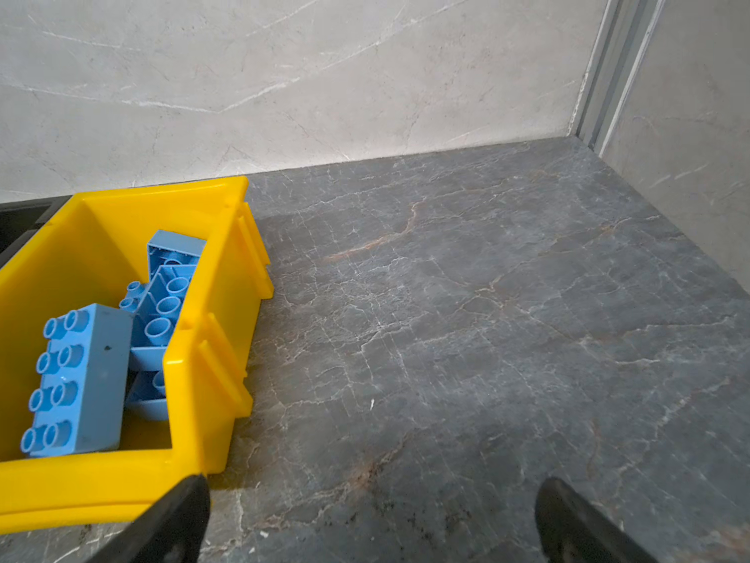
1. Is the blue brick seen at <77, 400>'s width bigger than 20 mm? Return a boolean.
True
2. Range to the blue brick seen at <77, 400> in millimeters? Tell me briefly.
The blue brick seen at <77, 400> is at a depth of 150 mm.
